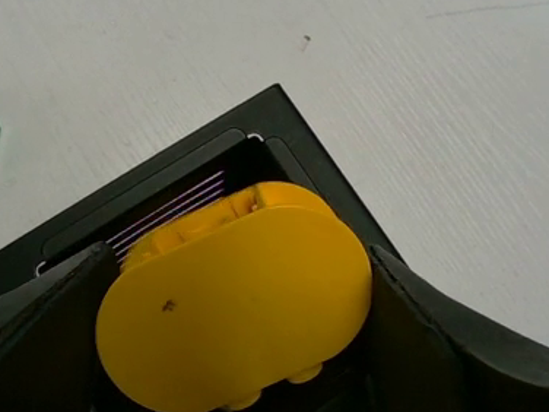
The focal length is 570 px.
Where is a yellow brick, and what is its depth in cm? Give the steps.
Pixel: (232, 309)
Edge pixels: (100, 362), (363, 244)
Span in pixels = sqrt((363 - 100)**2 + (362 - 244)**2) = 288 px
Real span ~ 6.2 cm
Depth = focal length * real span / span in pixels = 570 * 6.2 / 288 = 12.3 cm
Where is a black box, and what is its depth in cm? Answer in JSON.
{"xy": [130, 193], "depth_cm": 16.7}
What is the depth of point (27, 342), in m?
0.095
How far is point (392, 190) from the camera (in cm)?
30.9
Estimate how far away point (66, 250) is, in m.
0.163
